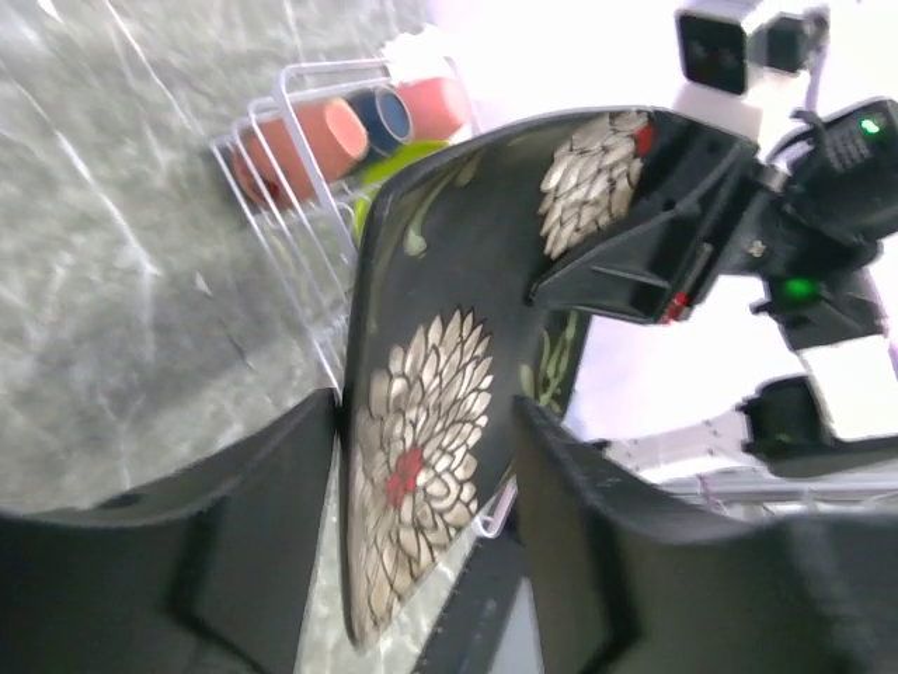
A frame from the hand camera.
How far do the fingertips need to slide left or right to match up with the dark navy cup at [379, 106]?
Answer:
5.7cm left
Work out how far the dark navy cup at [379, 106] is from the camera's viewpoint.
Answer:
46.9cm
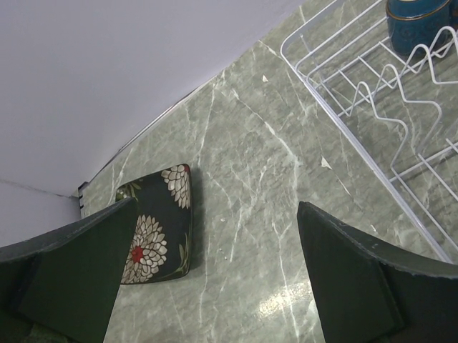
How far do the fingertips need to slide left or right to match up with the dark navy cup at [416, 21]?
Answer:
20.6cm right
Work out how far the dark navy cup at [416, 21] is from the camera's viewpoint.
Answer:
29.9cm
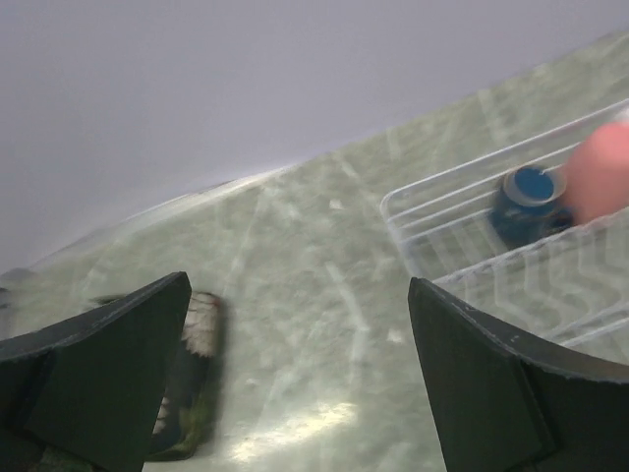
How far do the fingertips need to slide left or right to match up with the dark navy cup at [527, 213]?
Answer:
21.9cm right
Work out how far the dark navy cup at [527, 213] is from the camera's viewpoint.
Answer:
38.5cm
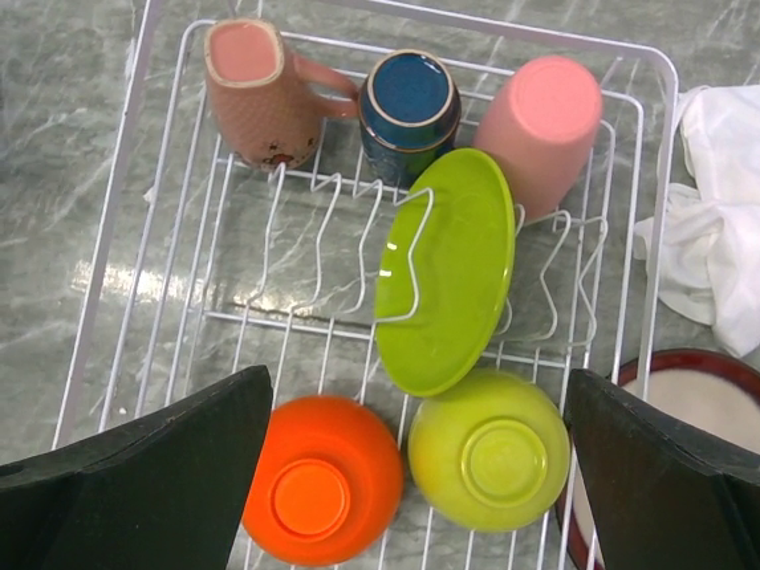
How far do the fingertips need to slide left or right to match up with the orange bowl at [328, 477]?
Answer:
5.7cm left
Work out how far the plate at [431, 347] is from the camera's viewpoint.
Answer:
31.4cm
